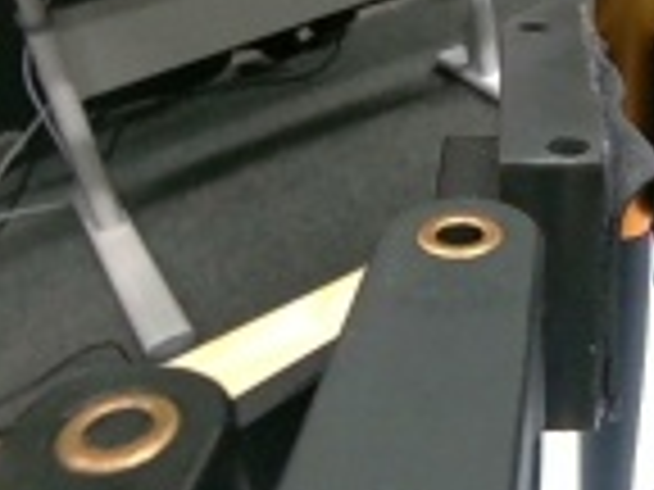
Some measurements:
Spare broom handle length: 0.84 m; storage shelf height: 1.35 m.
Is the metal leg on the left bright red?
No, it's silver-grey.

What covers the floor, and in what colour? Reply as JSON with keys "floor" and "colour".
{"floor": "carpet", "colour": "dark grey"}

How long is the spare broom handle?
0.84 m

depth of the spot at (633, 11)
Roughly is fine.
0.1 metres.

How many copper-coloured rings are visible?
Two rings

